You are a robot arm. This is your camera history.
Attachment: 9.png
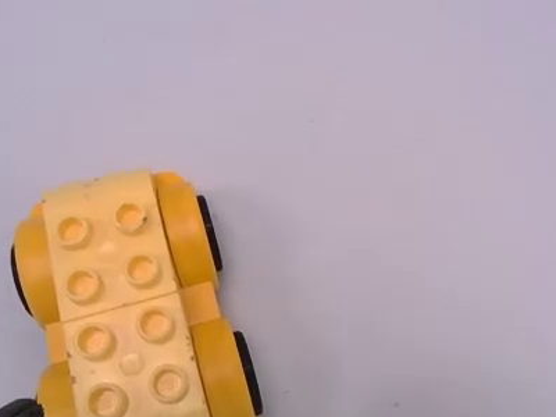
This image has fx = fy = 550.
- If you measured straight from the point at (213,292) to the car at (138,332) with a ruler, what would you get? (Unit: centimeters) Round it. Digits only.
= 3
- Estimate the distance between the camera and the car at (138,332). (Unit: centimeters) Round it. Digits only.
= 14
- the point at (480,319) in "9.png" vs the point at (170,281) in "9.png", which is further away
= point at (480,319) in "9.png"
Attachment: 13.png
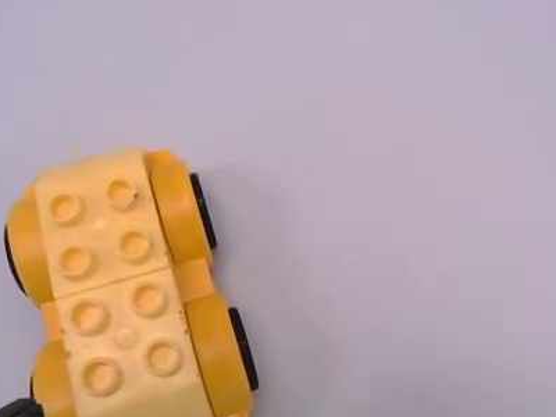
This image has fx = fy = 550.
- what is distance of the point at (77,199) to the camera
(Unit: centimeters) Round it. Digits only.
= 16
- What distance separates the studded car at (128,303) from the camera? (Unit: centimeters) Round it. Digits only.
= 15
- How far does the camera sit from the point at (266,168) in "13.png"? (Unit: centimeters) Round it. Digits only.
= 21
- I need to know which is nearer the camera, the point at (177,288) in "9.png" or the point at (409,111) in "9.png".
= point at (177,288) in "9.png"
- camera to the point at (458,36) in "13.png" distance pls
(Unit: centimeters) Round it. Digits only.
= 24
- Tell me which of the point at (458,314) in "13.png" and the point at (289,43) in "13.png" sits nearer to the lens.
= point at (458,314) in "13.png"
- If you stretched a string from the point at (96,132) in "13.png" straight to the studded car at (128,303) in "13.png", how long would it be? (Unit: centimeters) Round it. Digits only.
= 9
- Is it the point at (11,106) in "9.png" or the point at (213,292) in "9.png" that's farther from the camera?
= point at (11,106) in "9.png"
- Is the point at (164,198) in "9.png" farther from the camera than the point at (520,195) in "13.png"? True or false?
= False
